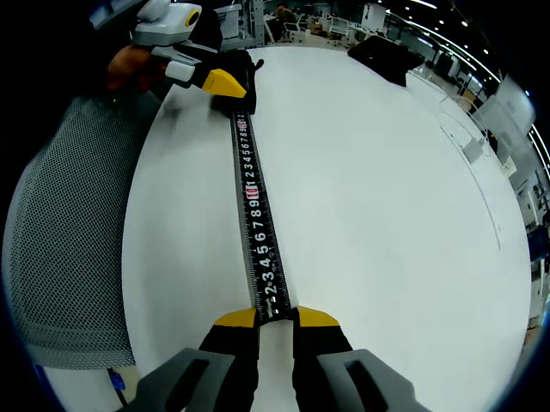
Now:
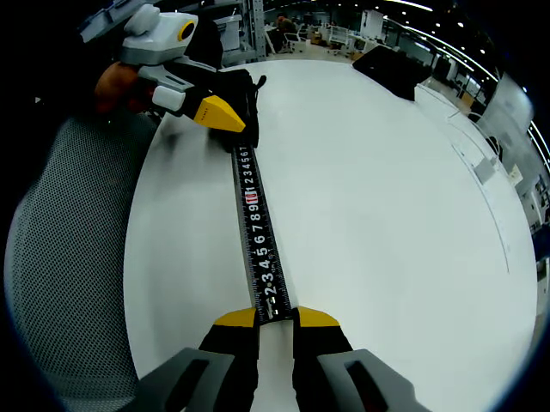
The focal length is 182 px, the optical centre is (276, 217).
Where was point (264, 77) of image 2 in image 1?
[262, 61]
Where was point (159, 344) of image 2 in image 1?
[149, 291]
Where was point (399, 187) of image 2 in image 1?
[383, 152]
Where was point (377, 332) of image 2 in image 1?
[366, 278]
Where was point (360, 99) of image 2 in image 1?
[351, 82]
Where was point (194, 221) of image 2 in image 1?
[194, 173]
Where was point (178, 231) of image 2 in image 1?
[178, 182]
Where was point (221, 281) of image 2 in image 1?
[214, 222]
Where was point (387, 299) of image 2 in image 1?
[373, 245]
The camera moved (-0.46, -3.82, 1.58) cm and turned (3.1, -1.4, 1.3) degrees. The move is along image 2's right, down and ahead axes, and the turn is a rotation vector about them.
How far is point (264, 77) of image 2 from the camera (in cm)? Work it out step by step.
Match in image 1: (262, 61)
Lens distortion: too large to triangulate
Estimated depth ≈ 31.0 cm
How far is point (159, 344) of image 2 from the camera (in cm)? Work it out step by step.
Match in image 1: (149, 291)
Lens distortion: too large to triangulate
Estimated depth ≈ 10.7 cm
